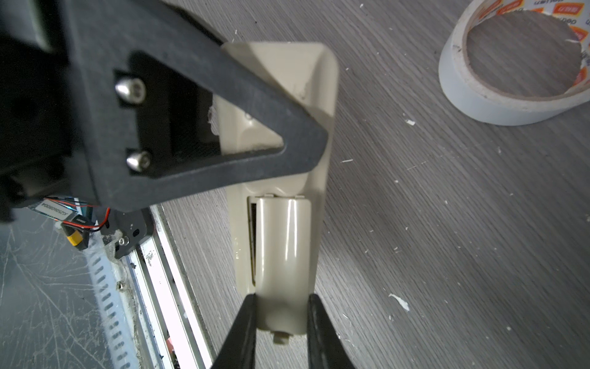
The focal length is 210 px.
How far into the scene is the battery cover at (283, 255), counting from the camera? 0.087 m
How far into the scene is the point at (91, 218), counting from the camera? 0.259 m
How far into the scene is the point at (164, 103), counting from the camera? 0.073 m
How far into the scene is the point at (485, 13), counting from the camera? 0.152 m
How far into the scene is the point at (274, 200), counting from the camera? 0.085 m
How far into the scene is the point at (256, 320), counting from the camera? 0.085 m
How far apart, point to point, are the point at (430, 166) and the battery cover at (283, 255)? 0.146 m
